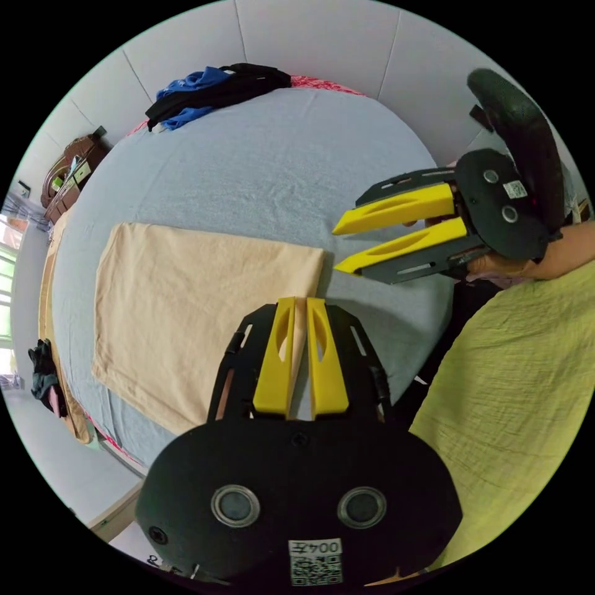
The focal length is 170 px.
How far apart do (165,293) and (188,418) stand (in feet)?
0.767

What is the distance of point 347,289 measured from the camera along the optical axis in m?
0.284

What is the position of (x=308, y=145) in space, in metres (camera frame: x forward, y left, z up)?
(0.321, -0.017, 0.382)

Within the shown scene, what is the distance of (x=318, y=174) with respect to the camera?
0.311 meters

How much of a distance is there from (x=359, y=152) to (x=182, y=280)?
1.601 ft

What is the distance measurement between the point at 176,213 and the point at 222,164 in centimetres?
16.2

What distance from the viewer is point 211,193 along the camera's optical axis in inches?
12.19

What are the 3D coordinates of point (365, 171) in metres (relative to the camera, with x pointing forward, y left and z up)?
(0.311, -0.145, 0.297)

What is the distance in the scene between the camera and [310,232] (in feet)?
0.974

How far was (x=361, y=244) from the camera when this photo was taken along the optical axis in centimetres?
29.1

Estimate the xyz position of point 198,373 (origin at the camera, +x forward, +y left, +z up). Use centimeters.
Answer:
(24.9, 17.1, -11.6)

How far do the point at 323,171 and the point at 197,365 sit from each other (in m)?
0.447

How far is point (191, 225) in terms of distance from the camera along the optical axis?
0.300 m

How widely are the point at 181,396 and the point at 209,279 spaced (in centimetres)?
21.8

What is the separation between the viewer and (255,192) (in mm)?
308

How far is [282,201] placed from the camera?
1.000ft

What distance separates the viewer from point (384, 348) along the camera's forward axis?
27.4 cm

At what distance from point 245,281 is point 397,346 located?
28.2 cm
